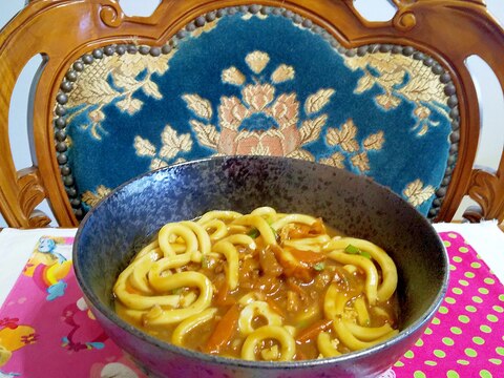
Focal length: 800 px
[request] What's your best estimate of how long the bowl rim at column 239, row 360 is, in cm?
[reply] Approximately 19.3 cm.
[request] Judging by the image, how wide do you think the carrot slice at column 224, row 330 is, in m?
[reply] Approximately 0.011 m.
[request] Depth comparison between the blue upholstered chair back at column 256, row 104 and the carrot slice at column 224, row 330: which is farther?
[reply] The blue upholstered chair back.
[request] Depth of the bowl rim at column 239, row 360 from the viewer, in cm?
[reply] Approximately 39.6 cm.
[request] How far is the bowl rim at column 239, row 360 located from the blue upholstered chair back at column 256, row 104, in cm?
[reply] Approximately 38.2 cm.
